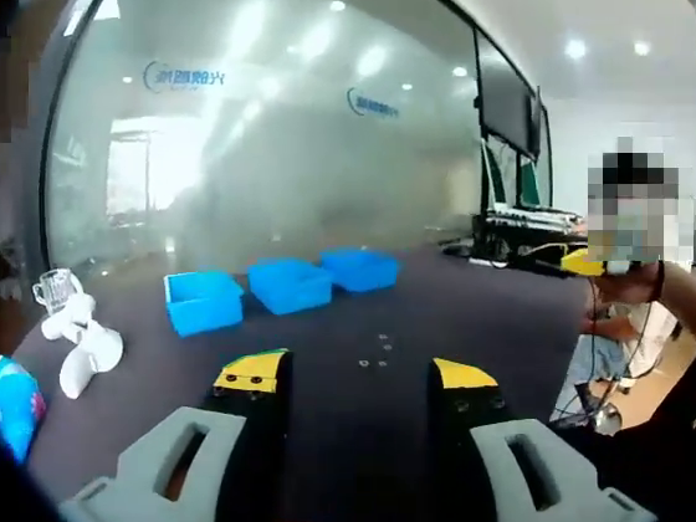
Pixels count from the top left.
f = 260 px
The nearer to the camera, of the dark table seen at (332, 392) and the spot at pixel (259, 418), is the spot at pixel (259, 418).
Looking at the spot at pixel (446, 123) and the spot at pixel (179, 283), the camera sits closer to the spot at pixel (179, 283).
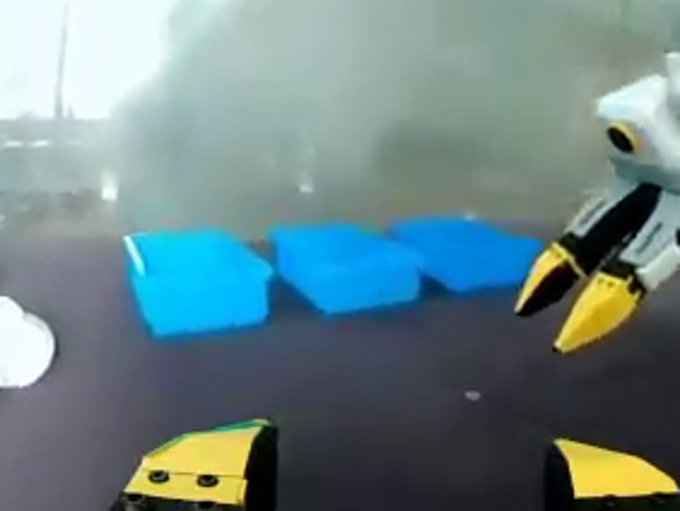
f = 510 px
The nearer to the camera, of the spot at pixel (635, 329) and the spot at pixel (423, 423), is the spot at pixel (423, 423).
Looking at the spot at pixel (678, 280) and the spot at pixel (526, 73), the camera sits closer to the spot at pixel (678, 280).
